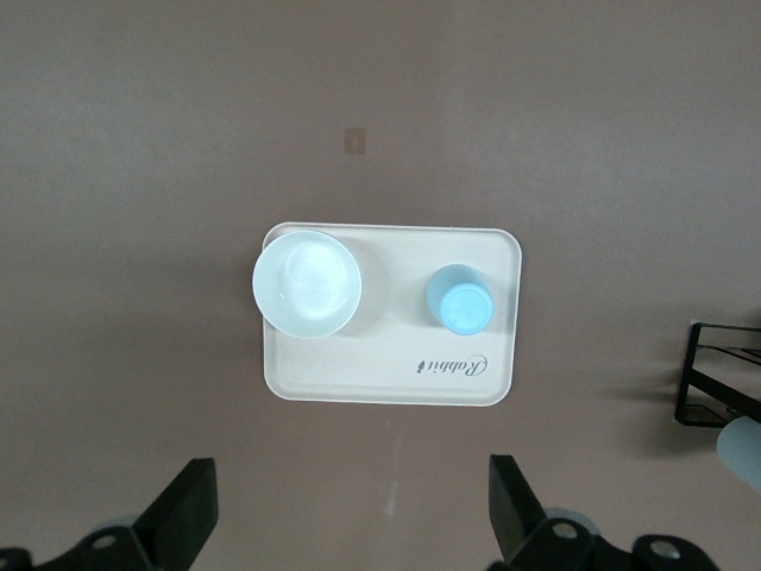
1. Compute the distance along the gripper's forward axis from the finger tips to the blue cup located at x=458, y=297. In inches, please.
12.2 in
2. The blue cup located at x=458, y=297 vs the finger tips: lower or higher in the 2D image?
Higher
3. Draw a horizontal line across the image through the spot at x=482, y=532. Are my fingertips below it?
No
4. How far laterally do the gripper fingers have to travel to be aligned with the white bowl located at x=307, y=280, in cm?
Left 8.1 cm
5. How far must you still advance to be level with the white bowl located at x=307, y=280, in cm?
38.4 cm
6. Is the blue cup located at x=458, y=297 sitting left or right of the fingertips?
Right
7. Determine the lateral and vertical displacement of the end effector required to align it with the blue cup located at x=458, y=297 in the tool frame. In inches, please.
Right 3.4 in, up 1.1 in
